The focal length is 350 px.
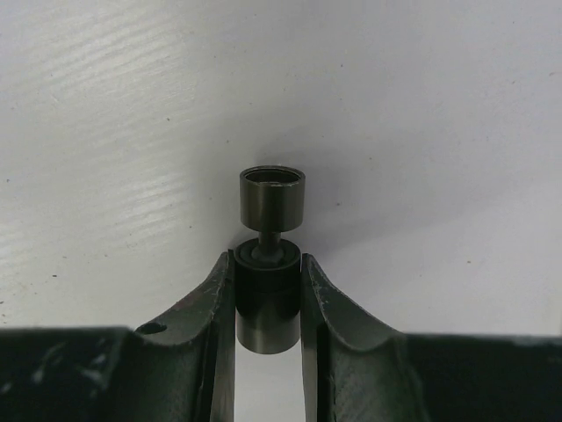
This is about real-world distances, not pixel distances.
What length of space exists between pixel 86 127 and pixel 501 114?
6.27 inches

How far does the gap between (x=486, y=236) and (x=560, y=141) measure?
52 mm

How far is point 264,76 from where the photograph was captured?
0.119 metres

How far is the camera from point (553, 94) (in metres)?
0.139

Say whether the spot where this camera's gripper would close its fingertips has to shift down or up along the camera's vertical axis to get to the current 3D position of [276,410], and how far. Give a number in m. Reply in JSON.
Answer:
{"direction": "down", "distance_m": 0.097}

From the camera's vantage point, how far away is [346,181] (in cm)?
14.2

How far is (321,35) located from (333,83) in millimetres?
16

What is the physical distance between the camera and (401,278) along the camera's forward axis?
0.171 meters

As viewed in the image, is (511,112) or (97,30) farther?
(511,112)

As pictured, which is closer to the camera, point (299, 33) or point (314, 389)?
point (314, 389)

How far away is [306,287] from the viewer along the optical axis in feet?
0.350

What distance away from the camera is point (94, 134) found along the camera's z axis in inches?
4.68

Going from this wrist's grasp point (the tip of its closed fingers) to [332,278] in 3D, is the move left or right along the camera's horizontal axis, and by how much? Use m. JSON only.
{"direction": "right", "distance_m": 0.028}

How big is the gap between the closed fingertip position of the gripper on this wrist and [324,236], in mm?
25

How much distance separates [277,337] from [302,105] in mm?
89

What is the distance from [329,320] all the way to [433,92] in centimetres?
9.9

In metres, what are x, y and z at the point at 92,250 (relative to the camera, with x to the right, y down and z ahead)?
(-0.076, 0.015, 0.139)

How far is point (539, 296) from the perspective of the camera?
0.637 ft

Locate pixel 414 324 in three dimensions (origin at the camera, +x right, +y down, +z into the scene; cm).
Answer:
(7.4, 6.1, 18.9)

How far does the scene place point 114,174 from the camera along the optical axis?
12.6 centimetres

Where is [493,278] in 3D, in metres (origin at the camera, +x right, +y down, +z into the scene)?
(0.114, 0.034, 0.182)

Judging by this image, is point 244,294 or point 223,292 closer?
point 223,292

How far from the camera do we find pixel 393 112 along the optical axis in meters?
0.132

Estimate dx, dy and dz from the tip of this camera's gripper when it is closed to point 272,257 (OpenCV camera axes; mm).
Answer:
(1, -4, -21)

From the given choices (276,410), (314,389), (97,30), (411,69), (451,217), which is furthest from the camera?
(276,410)

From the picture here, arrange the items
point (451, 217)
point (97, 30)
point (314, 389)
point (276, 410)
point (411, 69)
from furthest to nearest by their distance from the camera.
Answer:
point (276, 410)
point (451, 217)
point (411, 69)
point (97, 30)
point (314, 389)

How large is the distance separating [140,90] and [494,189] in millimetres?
154
